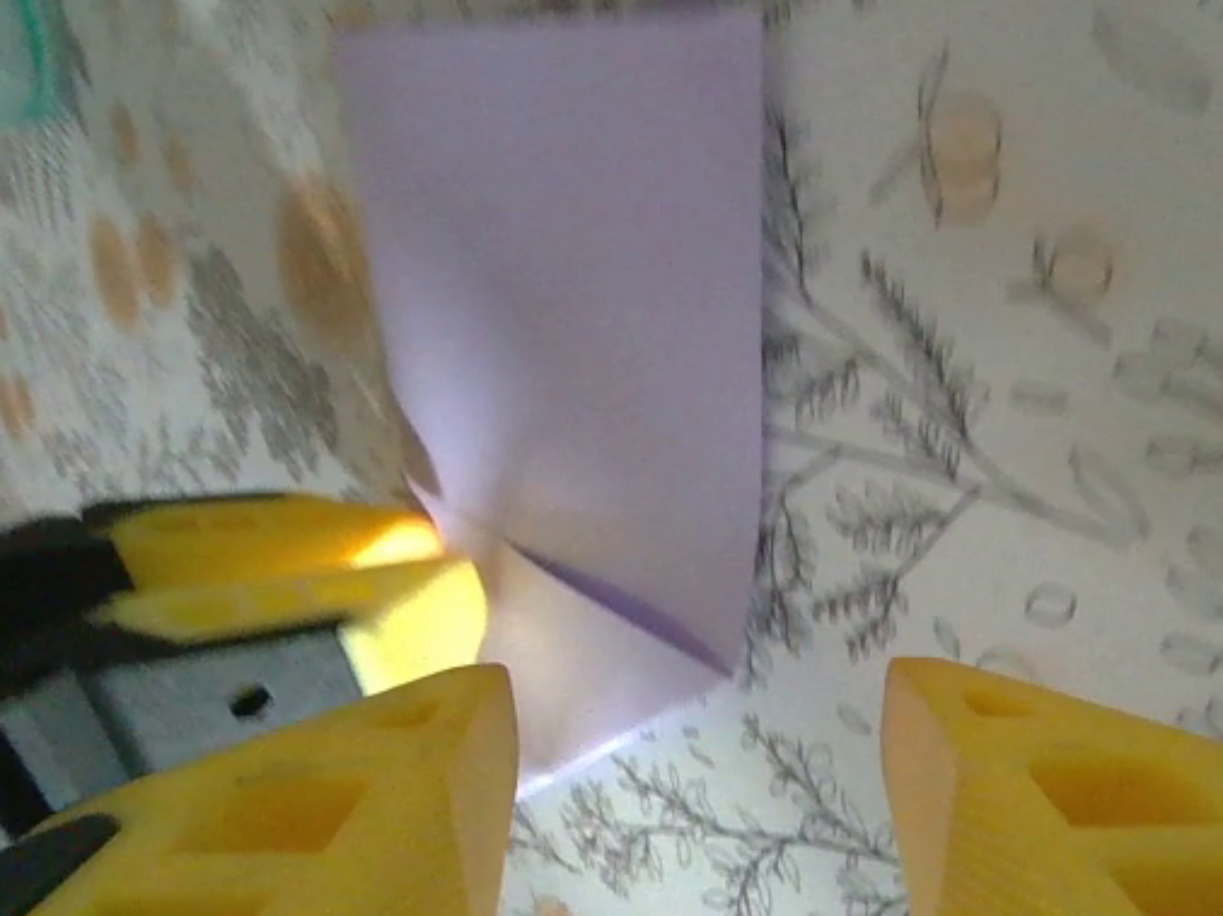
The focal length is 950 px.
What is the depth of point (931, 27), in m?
0.110
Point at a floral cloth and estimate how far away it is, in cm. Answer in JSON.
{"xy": [1108, 172], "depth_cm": 10.0}
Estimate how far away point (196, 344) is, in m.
0.282
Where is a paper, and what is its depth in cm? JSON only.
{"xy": [561, 177], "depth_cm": 15.7}
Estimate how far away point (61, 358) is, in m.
0.384
